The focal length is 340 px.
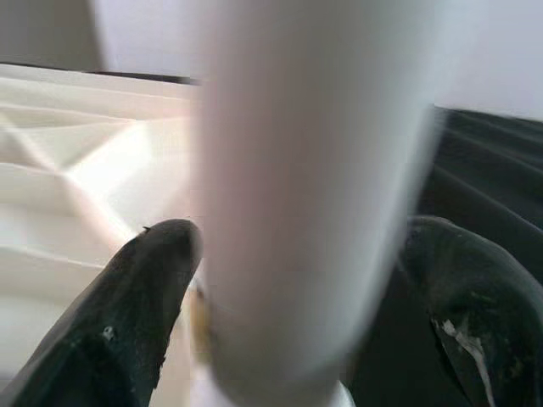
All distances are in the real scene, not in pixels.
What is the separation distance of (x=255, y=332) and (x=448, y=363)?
43mm

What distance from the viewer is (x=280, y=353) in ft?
0.217

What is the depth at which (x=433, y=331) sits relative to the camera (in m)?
0.079

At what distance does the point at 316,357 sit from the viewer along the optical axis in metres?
0.067

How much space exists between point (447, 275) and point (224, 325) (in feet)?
0.163

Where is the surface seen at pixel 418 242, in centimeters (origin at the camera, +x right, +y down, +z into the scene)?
(3.0, 0.9, 7.1)

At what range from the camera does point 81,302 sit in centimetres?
6.3

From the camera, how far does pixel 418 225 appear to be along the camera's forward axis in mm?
72

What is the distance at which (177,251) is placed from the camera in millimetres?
79

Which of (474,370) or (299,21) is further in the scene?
(474,370)

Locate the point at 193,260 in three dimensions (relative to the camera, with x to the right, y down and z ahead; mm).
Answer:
(-19, 15, 83)

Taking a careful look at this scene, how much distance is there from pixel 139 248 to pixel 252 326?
0.030 m

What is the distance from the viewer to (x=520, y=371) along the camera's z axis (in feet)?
0.182

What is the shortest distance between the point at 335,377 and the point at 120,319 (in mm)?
51

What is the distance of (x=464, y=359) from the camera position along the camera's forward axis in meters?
0.067

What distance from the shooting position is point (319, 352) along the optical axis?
0.066 m

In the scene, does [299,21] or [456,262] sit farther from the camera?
[456,262]

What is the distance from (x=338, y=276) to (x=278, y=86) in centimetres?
3.6

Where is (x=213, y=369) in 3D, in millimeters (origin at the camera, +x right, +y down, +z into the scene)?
(-15, 43, 87)

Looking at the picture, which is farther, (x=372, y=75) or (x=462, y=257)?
(x=462, y=257)
